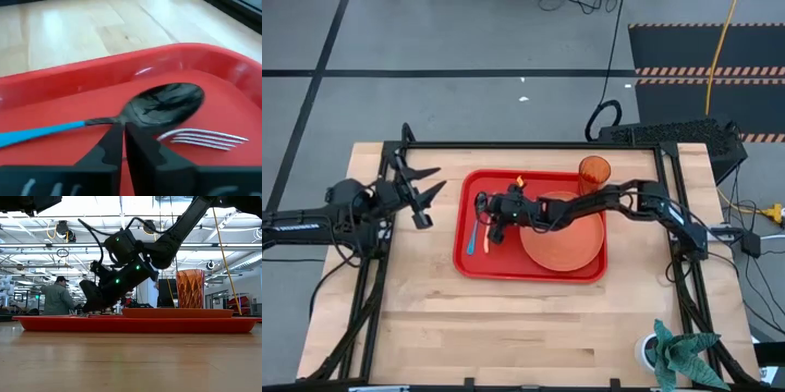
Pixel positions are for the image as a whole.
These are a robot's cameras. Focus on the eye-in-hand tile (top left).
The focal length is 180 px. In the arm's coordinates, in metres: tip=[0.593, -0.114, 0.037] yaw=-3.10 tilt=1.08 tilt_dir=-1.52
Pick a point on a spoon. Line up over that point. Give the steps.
Spoon: at (93, 122)
Going straight down, the gripper lands at: (120, 149)
Gap right in the picture ≈ -0.020 m
Gap up in the picture ≈ 0.020 m
Picture right, in the arm's axes = (cos(yaw), sin(yaw)) = (cos(-3.10), sin(-3.10)) = (-0.999, -0.042)
Picture up, in the arm's axes = (-sin(yaw), cos(yaw)) = (0.042, -0.999)
Move = gap right × picture right + gap up × picture up = -0.020 × (-0.999, -0.042) + 0.020 × (0.042, -0.999) = (0.021, -0.019) m
New position = tip + move = (0.593, -0.114) + (0.021, -0.019) = (0.614, -0.133) m
Length of the move = √(0.021² + (-0.019)²) = 0.028 m
Lined up to begin with (within 0.02 m)? 0.028 ≥ 0.02, so no
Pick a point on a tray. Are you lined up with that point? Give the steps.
Tray: at (67, 86)
Going straight down, the gripper lands at: (120, 149)
Gap right in the picture ≈ -0.046 m
Gap up in the picture ≈ 0.056 m
Picture right, in the arm's axes = (cos(yaw), sin(yaw)) = (cos(-3.10), sin(-3.10)) = (-0.999, -0.042)
Picture up, in the arm's axes = (-sin(yaw), cos(yaw)) = (0.042, -0.999)
Move = gap right × picture right + gap up × picture up = -0.046 × (-0.999, -0.042) + 0.056 × (0.042, -0.999) = (0.048, -0.054) m
New position = tip + move = (0.593, -0.114) + (0.048, -0.054) = (0.641, -0.168) m
Length of the move = √(0.048² + (-0.054)²) = 0.072 m
Lined up (within 0.02 m)? 0.072 ≥ 0.02, so no
